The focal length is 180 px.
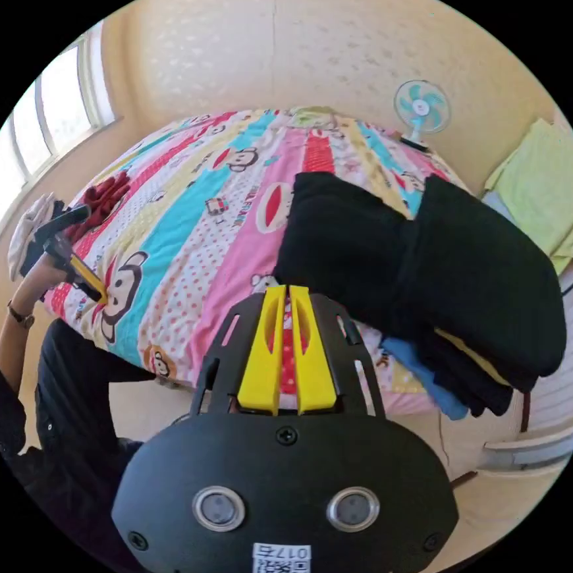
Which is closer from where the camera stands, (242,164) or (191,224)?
(191,224)

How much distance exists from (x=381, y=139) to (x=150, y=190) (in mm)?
1420

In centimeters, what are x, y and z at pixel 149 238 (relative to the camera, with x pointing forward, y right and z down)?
(43.1, -38.4, -13.8)

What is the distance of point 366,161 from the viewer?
710 millimetres

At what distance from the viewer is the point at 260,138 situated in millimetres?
815

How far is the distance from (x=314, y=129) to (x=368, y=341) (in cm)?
127.7

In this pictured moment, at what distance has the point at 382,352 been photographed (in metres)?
0.31

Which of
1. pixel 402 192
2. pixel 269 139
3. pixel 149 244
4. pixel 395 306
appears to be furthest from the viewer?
pixel 269 139

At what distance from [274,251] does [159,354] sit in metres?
0.32

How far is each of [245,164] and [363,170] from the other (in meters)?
0.48

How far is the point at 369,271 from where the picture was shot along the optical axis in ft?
1.04

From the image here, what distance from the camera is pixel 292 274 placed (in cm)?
33.3

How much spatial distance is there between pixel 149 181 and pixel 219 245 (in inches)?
23.59

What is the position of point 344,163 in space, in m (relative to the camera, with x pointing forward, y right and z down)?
(0.668, 0.244, -0.521)

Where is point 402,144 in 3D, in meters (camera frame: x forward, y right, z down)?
(0.974, 0.844, -1.052)

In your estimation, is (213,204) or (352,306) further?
(213,204)

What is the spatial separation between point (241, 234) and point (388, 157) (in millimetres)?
940

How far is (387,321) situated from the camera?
11.70 inches

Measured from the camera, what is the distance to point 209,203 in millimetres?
508

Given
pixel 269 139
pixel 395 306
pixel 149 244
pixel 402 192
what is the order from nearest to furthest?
pixel 395 306
pixel 149 244
pixel 402 192
pixel 269 139

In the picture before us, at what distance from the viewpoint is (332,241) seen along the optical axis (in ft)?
1.11

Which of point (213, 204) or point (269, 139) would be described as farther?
point (269, 139)

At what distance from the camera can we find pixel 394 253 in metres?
0.33
